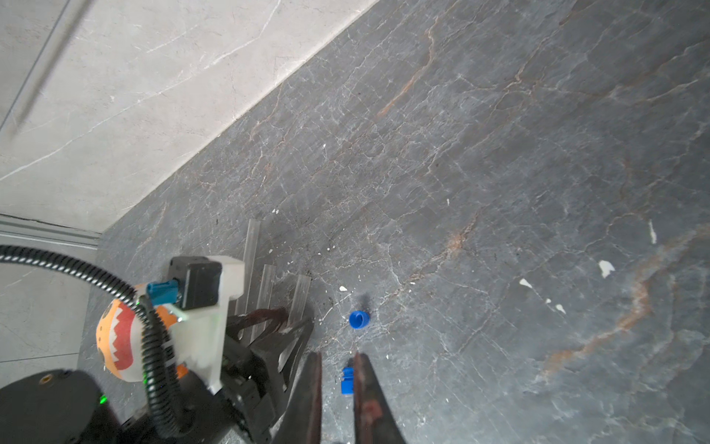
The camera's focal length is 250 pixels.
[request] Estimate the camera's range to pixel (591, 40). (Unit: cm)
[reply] 20.5 centimeters
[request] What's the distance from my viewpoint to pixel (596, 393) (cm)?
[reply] 15.9 centimeters
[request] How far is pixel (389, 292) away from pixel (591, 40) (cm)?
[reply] 26.1 centimeters
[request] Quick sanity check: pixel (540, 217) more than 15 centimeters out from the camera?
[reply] Yes
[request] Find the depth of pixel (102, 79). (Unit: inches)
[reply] 15.2 inches
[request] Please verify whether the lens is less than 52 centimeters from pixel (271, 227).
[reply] Yes
